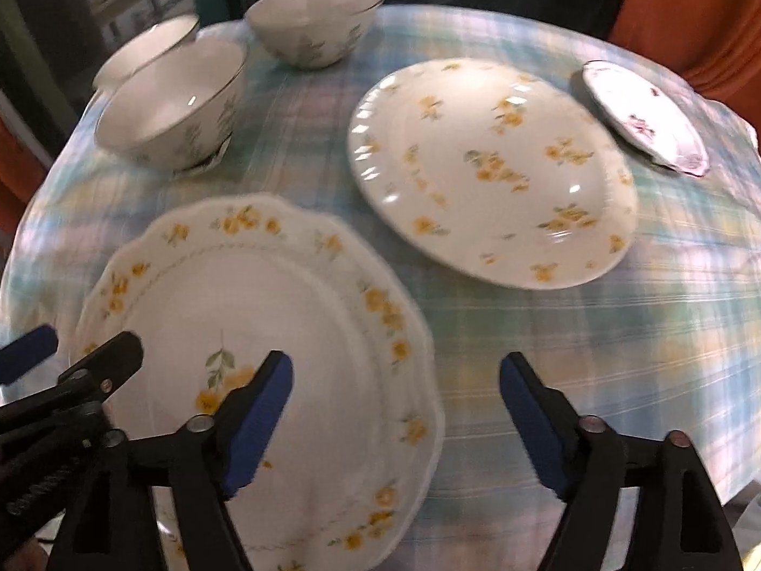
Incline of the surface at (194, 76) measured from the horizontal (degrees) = 56
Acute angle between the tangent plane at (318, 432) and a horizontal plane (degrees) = 9
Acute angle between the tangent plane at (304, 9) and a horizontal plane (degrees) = 53
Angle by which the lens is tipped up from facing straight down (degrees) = 21
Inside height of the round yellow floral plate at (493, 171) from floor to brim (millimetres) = 28
